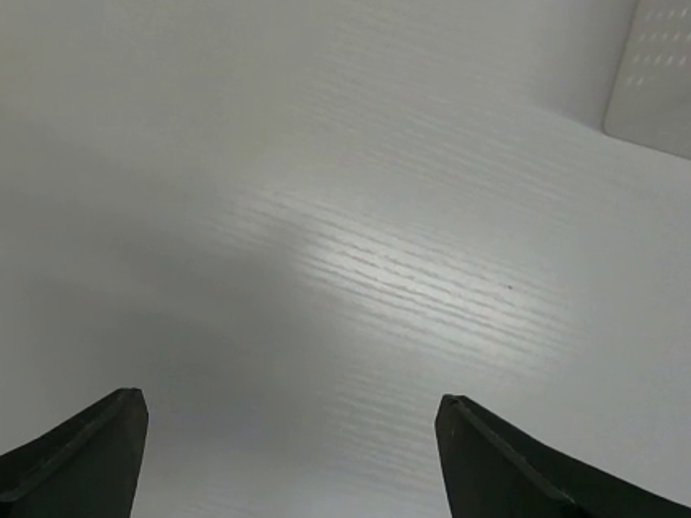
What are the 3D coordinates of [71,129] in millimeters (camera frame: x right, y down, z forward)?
(-119, -56, 274)

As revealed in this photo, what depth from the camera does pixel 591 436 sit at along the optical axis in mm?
297

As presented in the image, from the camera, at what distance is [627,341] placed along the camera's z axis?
299 mm

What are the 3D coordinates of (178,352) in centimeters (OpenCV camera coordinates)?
(-7.5, 4.2, 27.8)

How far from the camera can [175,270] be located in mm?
278

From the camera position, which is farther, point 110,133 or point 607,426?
point 607,426

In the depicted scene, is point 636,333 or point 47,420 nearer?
point 47,420

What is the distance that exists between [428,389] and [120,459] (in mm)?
188

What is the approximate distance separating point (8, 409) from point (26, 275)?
0.202 feet

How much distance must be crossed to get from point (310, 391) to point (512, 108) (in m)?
0.154

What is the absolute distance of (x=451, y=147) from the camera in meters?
0.290

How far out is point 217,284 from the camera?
28.0 centimetres

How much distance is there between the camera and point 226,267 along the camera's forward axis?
0.280 meters

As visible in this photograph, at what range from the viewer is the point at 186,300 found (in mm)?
278

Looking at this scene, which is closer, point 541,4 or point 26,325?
point 26,325

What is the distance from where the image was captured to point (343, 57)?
11.22 inches

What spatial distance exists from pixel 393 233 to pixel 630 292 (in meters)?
0.113

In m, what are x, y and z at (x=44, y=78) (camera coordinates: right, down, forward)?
(-0.130, -0.078, 0.272)

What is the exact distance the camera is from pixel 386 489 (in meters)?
0.288

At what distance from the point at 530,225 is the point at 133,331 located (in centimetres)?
18.4
